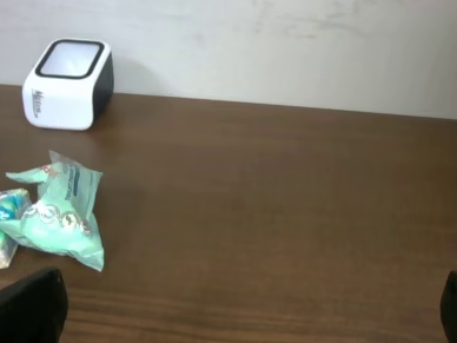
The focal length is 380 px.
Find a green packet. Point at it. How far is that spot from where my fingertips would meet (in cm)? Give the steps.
Where the fingertips would meet: pixel (251, 288), depth ≈ 9.5 cm
Green packet: pixel (55, 228), depth ≈ 29.7 cm
Forward = object depth - fingertip depth = 29.7 - 9.5 = 20.2 cm
Right of the fingertips ≈ -15.3 cm
Down from the fingertips ≈ 2.8 cm
Distance = √(forward² + right² + down²) = √(20.2² + (-15.3)² + 2.8²) = 25.5 cm
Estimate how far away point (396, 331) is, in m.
0.278
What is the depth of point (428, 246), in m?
0.360
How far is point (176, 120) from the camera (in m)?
0.550
